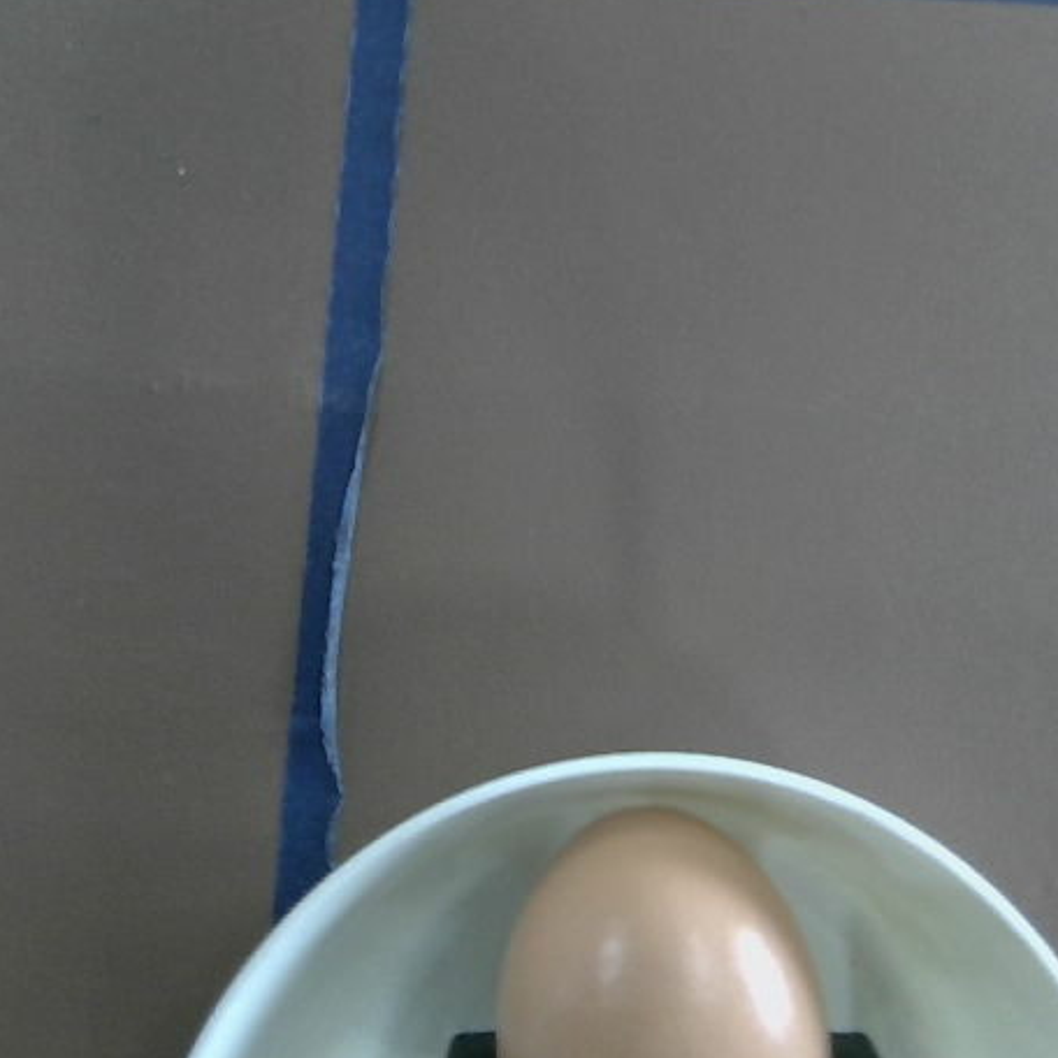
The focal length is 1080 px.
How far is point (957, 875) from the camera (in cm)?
14.7
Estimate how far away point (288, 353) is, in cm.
18.8
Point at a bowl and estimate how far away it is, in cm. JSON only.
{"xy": [381, 968], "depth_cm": 15.6}
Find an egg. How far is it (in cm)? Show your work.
Pixel: (660, 947)
Edges: (513, 935), (799, 935)
Apparent span = 799 − 513 = 286 px
Real span ≈ 3.9 cm
Depth = focal length × real span ÷ apparent span = 1080 × 3.9 ÷ 286 = 14.7 cm
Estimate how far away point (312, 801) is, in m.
0.18
